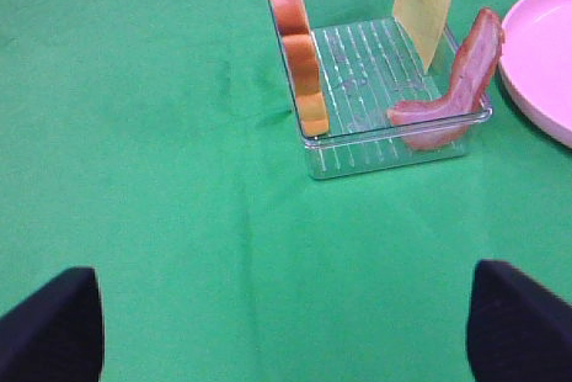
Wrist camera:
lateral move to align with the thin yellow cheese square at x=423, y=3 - 12.2 cm right.
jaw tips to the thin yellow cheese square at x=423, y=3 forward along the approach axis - 40.8 cm.
